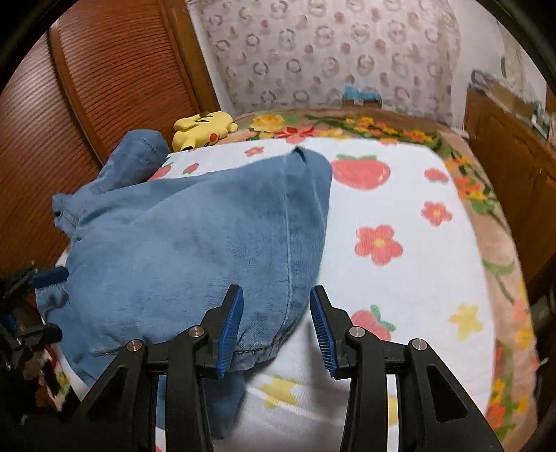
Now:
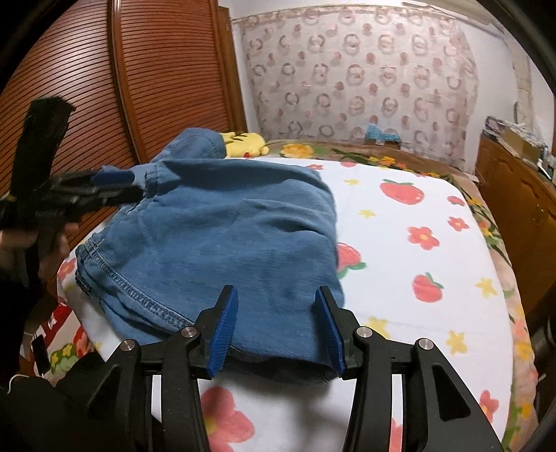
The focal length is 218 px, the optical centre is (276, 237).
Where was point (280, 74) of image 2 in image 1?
[245, 46]
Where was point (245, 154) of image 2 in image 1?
[211, 135]
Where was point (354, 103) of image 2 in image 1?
[327, 65]
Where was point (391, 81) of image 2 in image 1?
[364, 38]
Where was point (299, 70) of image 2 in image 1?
[264, 39]
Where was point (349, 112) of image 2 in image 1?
[322, 74]
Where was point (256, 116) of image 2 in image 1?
[226, 92]
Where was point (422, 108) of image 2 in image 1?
[400, 63]
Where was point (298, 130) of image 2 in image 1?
[271, 99]
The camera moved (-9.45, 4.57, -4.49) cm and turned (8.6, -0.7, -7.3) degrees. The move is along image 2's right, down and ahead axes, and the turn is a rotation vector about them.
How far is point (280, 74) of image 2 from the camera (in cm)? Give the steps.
In image 1: (245, 46)
Lens distortion: too large to triangulate
Depth by eye ≈ 168.5 cm
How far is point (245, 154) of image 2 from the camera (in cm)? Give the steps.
In image 1: (211, 135)
Lens distortion: too large to triangulate
Depth by eye ≈ 112.4 cm
